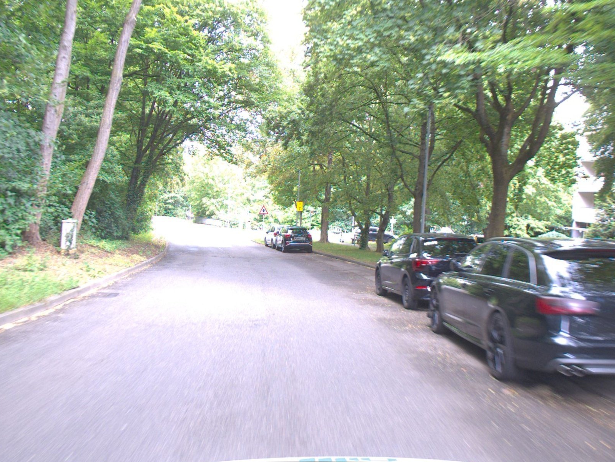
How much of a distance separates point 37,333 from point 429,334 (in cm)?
569

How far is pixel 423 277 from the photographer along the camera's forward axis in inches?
464

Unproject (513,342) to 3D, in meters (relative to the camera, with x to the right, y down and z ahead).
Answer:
(2.03, 1.05, 6.09)

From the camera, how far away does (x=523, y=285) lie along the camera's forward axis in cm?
609

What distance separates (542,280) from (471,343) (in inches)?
105

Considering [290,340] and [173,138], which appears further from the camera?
[173,138]

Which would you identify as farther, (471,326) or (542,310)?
(471,326)

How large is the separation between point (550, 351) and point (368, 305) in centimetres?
697

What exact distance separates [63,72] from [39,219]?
13.7ft

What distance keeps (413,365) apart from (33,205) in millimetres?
13295

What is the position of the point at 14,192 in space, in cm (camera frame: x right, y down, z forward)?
(-777, -98, 1656)

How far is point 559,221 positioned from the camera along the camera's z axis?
53.5 metres

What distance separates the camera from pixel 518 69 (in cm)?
1010

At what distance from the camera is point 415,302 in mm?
12050

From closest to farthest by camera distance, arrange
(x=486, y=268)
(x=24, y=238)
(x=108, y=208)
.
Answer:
(x=486, y=268)
(x=24, y=238)
(x=108, y=208)

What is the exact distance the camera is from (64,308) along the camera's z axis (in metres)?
11.6

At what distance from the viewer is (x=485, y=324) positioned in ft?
23.7

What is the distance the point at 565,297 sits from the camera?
565 cm

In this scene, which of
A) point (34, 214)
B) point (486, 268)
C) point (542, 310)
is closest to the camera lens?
point (542, 310)

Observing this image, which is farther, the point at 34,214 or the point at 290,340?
the point at 34,214

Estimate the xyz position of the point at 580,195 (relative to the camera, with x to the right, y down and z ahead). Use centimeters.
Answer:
(2531, -314, 5712)

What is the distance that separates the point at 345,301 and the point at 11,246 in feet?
27.5

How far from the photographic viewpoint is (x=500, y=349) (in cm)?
652
